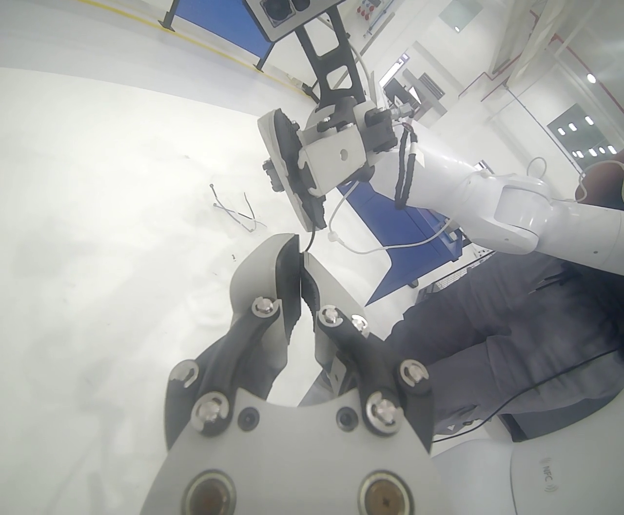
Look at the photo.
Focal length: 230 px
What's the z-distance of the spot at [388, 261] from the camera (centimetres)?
Roughly 72.0 centimetres.
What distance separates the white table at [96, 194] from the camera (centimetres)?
It's 26.9 centimetres away.
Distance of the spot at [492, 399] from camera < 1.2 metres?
Yes
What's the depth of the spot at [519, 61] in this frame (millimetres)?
Approximately 4039 millimetres.
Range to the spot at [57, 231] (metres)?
That's 0.222 metres.
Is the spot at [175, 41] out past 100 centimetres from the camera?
Yes
